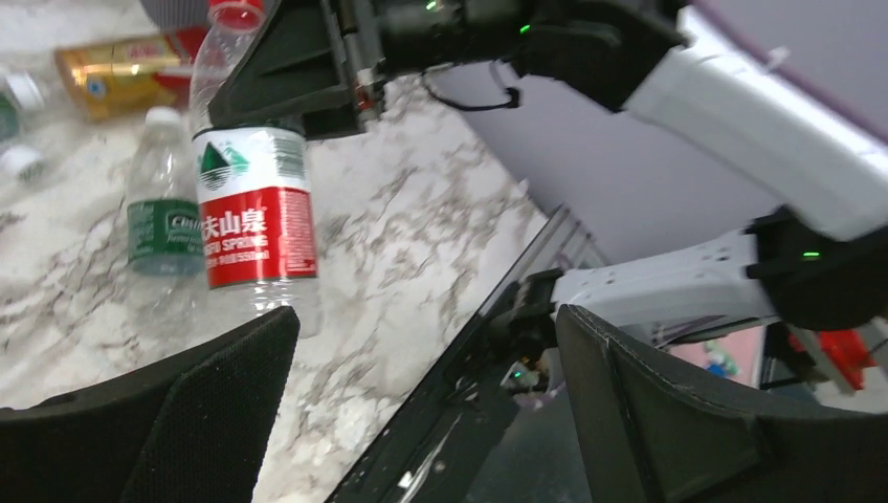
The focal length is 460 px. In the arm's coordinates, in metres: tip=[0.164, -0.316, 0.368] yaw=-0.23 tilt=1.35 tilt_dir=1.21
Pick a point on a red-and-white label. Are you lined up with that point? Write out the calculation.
Red-and-white label: pixel (257, 224)
Where the gripper would land if lowered straight down: (241, 417)
Offset right in the picture ≈ -0.044 m, ignoring height (the point only appears right of the landing spot because of the viewpoint)
Offset up in the picture ≈ 0.077 m
Picture right, in the arm's axes = (cos(yaw), sin(yaw)) = (cos(-0.23), sin(-0.23)) = (0.974, -0.228)
Picture up, in the arm's axes = (-sin(yaw), cos(yaw)) = (0.228, 0.974)
Move = offset right * picture right + offset up * picture up = -0.044 * (0.974, -0.228) + 0.077 * (0.228, 0.974) = (-0.025, 0.085) m
Goal = tip + move = (0.164, -0.316) + (-0.025, 0.085) = (0.139, -0.231) m
Distance to move = sqrt((-0.025)^2 + 0.085^2) = 0.089 m
Lined up (within 0.02 m)? 0.089 >= 0.02, so no
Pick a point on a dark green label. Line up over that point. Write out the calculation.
Dark green label: pixel (161, 219)
Where the gripper would land if lowered straight down: (241, 417)
Offset right in the picture ≈ -0.103 m
Offset up in the picture ≈ 0.155 m
Picture right, in the arm's axes = (cos(yaw), sin(yaw)) = (cos(-0.23), sin(-0.23)) = (0.974, -0.228)
Picture up, in the arm's axes = (-sin(yaw), cos(yaw)) = (0.228, 0.974)
Move = offset right * picture right + offset up * picture up = -0.103 * (0.974, -0.228) + 0.155 * (0.228, 0.974) = (-0.065, 0.174) m
Goal = tip + move = (0.164, -0.316) + (-0.065, 0.174) = (0.099, -0.142) m
Distance to move = sqrt((-0.065)^2 + 0.174^2) = 0.186 m
Lined up before moving (within 0.02 m)? 0.186 >= 0.02, so no
